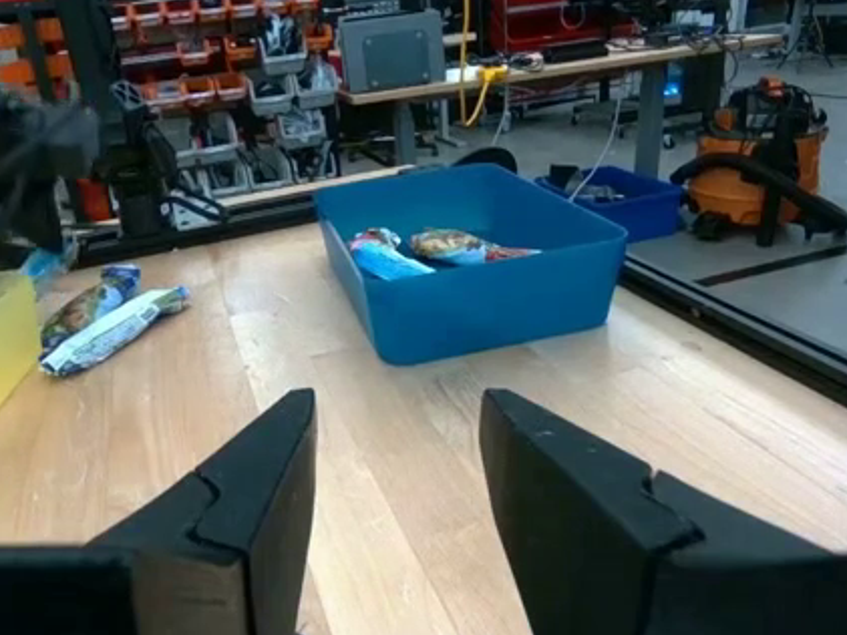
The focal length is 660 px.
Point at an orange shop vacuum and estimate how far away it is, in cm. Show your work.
Position in the image: (751, 175)
Edges: (734, 93), (772, 239)
Size in the image = √((772 − 734)² + (239 − 93)²) = 151 px
Real size ≈ 56.0 cm
Distance from the camera = focal length × real size / size in the image = 660 × 56.0 / 151 = 244.8 cm
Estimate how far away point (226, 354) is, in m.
0.501
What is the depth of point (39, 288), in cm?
66.6
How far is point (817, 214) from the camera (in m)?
2.371
